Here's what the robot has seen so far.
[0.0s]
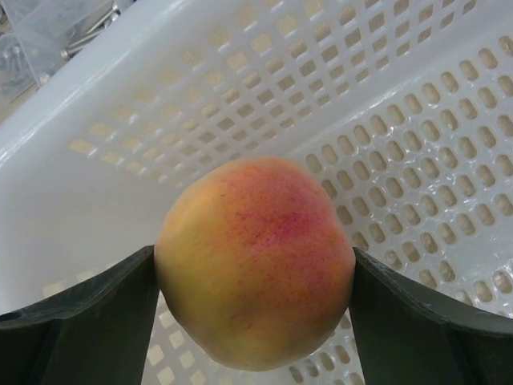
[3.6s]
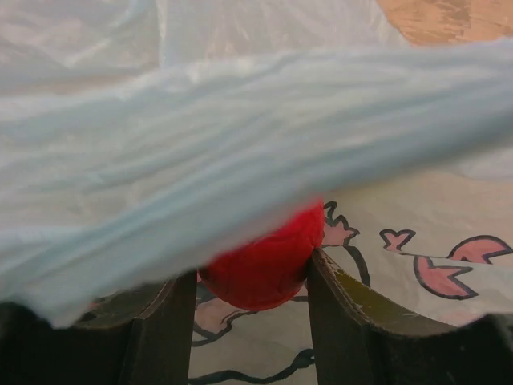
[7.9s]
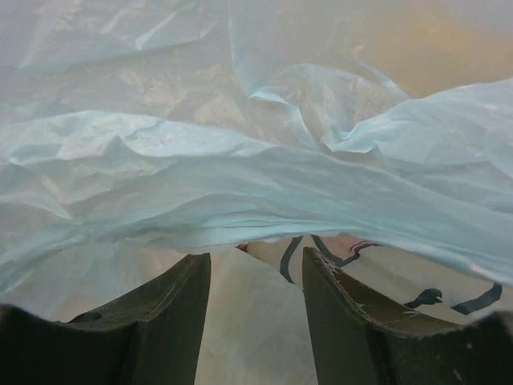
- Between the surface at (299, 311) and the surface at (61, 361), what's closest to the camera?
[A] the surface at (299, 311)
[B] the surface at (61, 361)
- [B] the surface at (61, 361)
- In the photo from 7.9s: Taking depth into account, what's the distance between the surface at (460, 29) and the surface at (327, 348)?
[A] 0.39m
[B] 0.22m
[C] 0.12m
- [B] 0.22m
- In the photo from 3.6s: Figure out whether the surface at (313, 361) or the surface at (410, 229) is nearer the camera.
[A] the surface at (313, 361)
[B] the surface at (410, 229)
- [A] the surface at (313, 361)
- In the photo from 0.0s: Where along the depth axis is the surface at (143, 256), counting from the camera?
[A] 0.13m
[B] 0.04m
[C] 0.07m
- [A] 0.13m
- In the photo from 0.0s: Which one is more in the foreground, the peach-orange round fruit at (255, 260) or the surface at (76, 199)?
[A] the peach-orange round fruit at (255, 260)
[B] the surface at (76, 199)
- [A] the peach-orange round fruit at (255, 260)
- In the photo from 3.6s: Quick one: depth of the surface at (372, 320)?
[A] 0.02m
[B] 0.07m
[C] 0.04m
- [B] 0.07m
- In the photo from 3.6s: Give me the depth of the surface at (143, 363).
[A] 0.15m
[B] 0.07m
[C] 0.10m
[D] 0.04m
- [B] 0.07m
